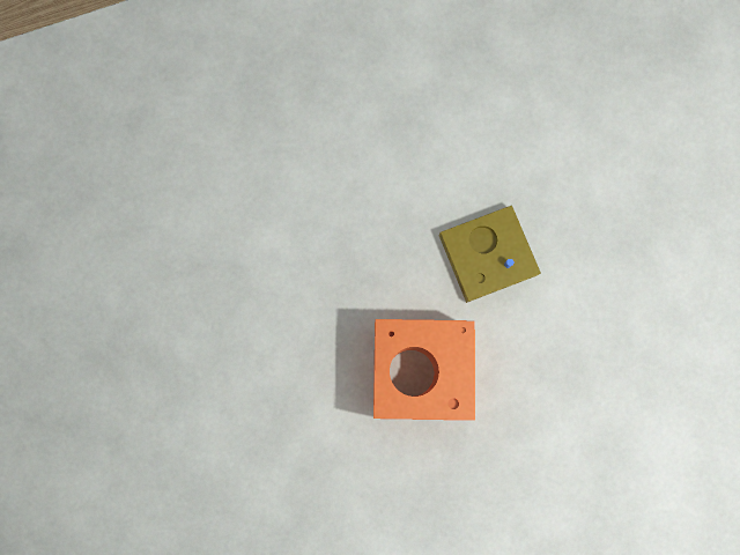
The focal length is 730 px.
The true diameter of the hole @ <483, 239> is 2.3cm.
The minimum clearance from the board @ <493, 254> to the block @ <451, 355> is 1.9cm.
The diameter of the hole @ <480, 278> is 0.8cm.
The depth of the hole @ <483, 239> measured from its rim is 0.6cm.
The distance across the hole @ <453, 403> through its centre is 0.8cm.
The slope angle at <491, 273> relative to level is 0°.
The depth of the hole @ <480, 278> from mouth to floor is 0.3cm.
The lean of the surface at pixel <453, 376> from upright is 90°.
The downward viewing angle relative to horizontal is 81°.
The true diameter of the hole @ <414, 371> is 3.7cm.
